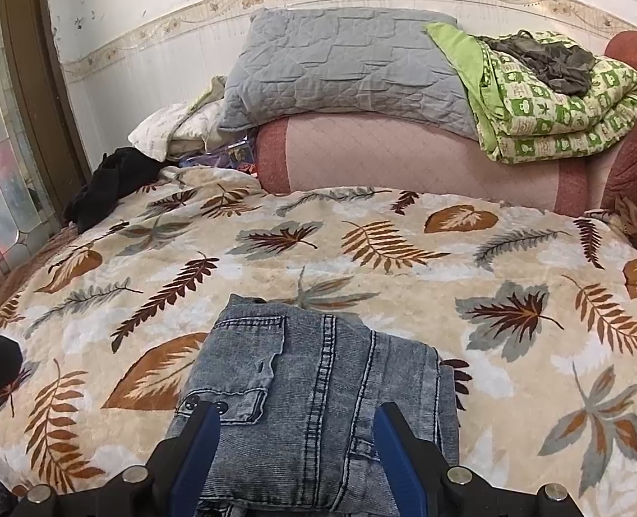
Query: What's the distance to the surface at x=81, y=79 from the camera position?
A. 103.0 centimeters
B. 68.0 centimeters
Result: A
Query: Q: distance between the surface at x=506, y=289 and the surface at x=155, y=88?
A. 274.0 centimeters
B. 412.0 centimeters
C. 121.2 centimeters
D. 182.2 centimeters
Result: C
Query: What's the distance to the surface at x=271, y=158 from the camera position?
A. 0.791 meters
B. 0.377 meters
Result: A
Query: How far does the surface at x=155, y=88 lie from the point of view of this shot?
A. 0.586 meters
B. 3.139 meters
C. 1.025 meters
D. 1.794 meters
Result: C
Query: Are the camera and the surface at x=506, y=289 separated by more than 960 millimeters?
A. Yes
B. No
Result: B
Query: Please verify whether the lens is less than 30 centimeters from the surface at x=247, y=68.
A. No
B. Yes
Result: A
